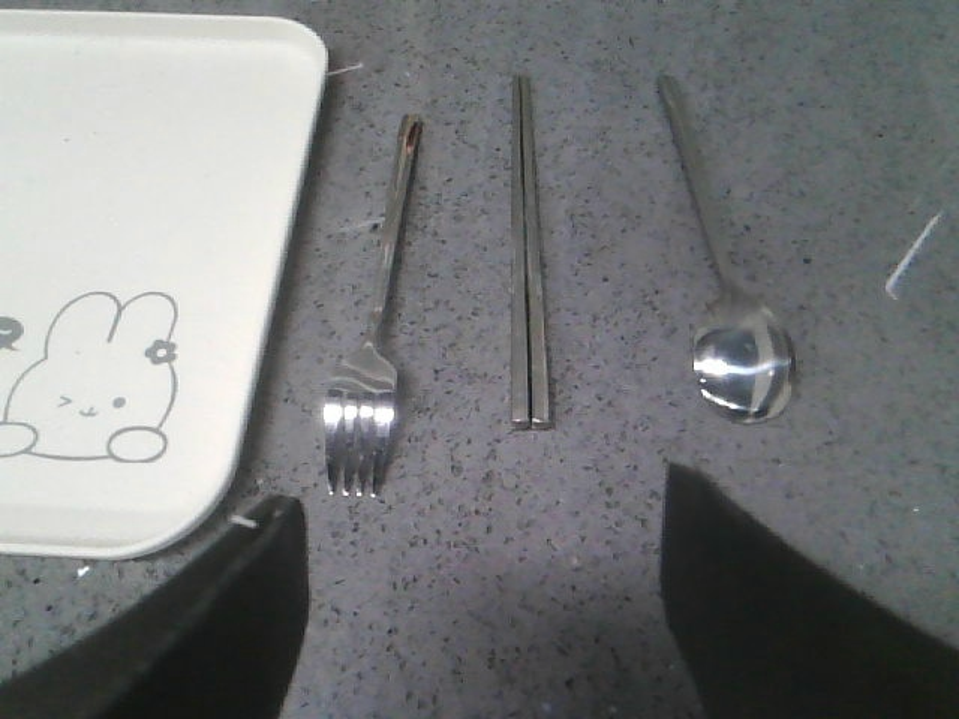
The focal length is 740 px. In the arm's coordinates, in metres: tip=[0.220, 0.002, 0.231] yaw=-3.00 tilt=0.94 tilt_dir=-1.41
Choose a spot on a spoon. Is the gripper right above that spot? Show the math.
Spoon: pixel (743, 355)
Going straight down, the gripper lands at: (508, 678)
Error right in the picture ≈ 0.092 m
Error up in the picture ≈ 0.109 m
Picture right, in the arm's axes = (cos(yaw), sin(yaw)) = (cos(-3.00), sin(-3.00)) = (-0.990, -0.141)
Picture up, in the arm's axes = (-sin(yaw), cos(yaw)) = (0.141, -0.990)
Move = error right × picture right + error up × picture up = 0.092 × (-0.990, -0.141) + 0.109 × (0.141, -0.990) = (-0.076, -0.121) m
Goal = tip + move = (0.220, 0.002) + (-0.076, -0.121) = (0.144, -0.119) m
Distance to move = √((-0.076)² + (-0.121)²) = 0.143 m
Lined up (within 0.02 m)? 0.143 ≥ 0.02, so no
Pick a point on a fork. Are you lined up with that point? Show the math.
Fork: pixel (361, 393)
Going straight down, the gripper lands at: (508, 678)
Error right in the picture ≈ -0.049 m
Error up in the picture ≈ 0.093 m
Picture right, in the arm's axes = (cos(yaw), sin(yaw)) = (cos(-3.00), sin(-3.00)) = (-0.990, -0.141)
Picture up, in the arm's axes = (-sin(yaw), cos(yaw)) = (0.141, -0.990)
Move = error right × picture right + error up × picture up = -0.049 × (-0.990, -0.141) + 0.093 × (0.141, -0.990) = (0.062, -0.085) m
Goal = tip + move = (0.220, 0.002) + (0.062, -0.085) = (0.282, -0.083) m
Distance to move = √(0.062² + (-0.085)²) = 0.105 m
Lined up (within 0.02 m)? 0.105 ≥ 0.02, so no
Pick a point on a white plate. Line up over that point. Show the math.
White plate: pixel (158, 131)
Going straight down, the gripper lands at: (508, 678)
Error right in the picture ≈ -0.152 m
Error up in the picture ≈ 0.233 m
Picture right, in the arm's axes = (cos(yaw), sin(yaw)) = (cos(-3.00), sin(-3.00)) = (-0.990, -0.141)
Picture up, in the arm's axes = (-sin(yaw), cos(yaw)) = (0.141, -0.990)
Move = error right × picture right + error up × picture up = -0.152 × (-0.990, -0.141) + 0.233 × (0.141, -0.990) = (0.183, -0.209) m
Goal = tip + move = (0.220, 0.002) + (0.183, -0.209) = (0.403, -0.207) m
Distance to move = √(0.183² + (-0.209)²) = 0.278 m
Lined up before the move (within 0.02 m)? 0.278 ≥ 0.02, so no
